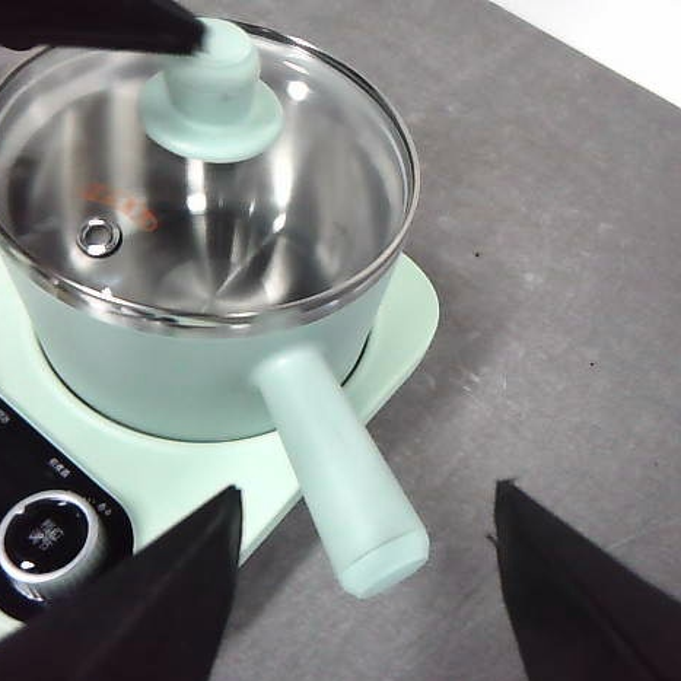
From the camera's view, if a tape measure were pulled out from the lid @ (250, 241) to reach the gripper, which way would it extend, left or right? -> right
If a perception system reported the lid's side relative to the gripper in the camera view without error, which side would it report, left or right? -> left
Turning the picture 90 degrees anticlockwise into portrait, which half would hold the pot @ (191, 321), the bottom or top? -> bottom
